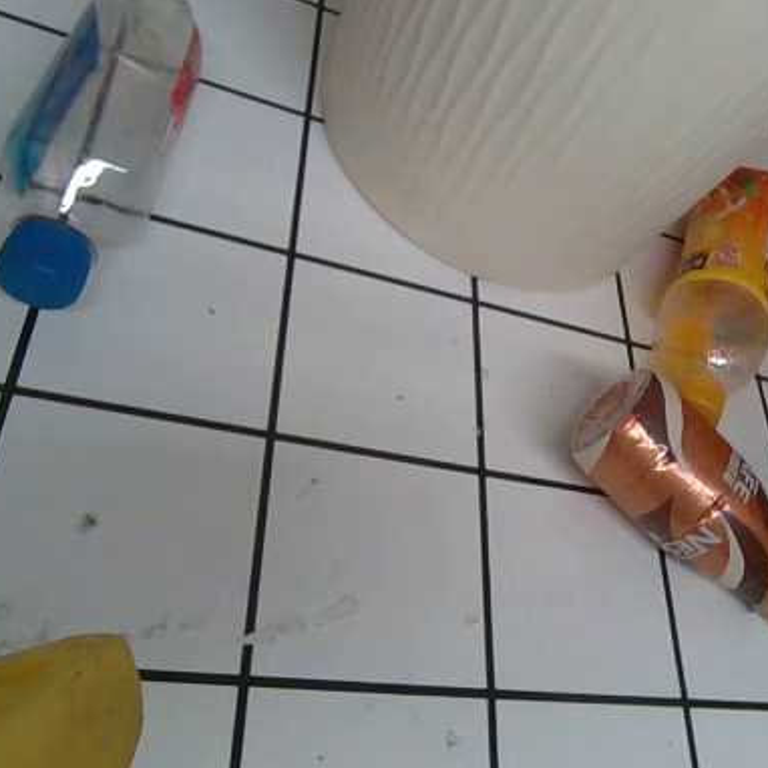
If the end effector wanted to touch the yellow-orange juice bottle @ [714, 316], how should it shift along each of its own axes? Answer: Right 12.5 centimetres, down 9.0 centimetres and forward 34.6 centimetres
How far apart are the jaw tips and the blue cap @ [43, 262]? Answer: Approx. 26.6 centimetres
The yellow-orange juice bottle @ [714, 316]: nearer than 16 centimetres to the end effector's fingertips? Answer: No
